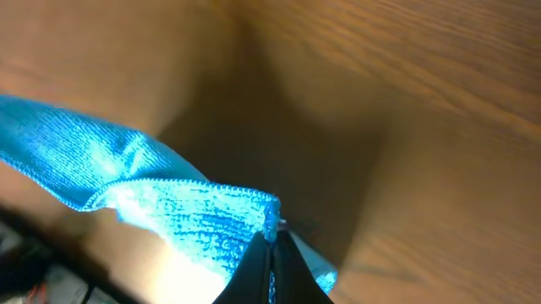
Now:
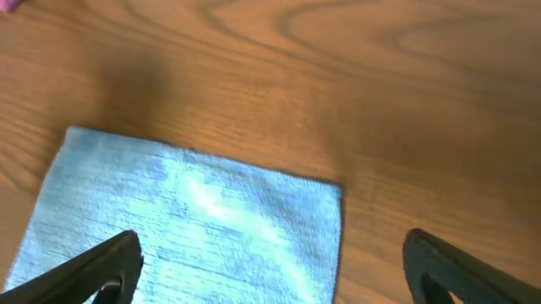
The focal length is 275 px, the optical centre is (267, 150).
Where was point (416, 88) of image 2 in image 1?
out of view
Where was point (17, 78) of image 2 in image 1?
out of view
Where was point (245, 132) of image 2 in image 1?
out of view
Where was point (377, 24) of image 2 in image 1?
out of view
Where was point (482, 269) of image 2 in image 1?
on the gripper
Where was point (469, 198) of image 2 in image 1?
out of view
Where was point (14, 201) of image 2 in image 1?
[183, 14]
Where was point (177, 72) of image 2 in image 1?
out of view
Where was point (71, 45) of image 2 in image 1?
out of view
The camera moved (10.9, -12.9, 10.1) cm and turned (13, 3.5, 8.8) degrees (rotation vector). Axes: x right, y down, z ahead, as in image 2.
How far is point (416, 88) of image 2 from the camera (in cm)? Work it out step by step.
Match in image 1: out of view, so can't triangulate
Depth ≈ 24.0 cm
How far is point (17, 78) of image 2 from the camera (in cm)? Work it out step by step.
Match in image 1: out of view, so can't triangulate
Depth ≈ 32.5 cm
